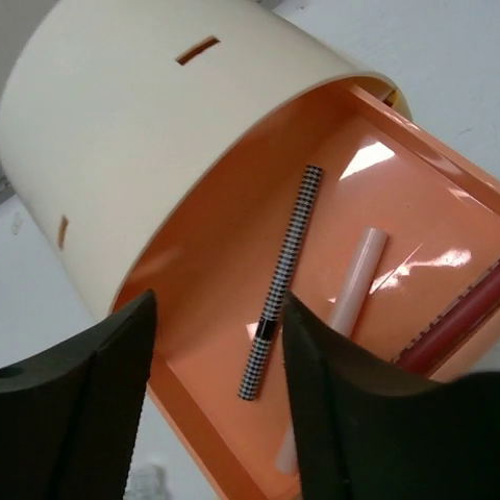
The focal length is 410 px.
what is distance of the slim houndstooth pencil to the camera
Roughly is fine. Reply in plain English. From where the picture was taken, the slim houndstooth pencil is about 22cm away.
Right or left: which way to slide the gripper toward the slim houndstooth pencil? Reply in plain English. Compared with the jaws, the slim houndstooth pencil is off to the right.
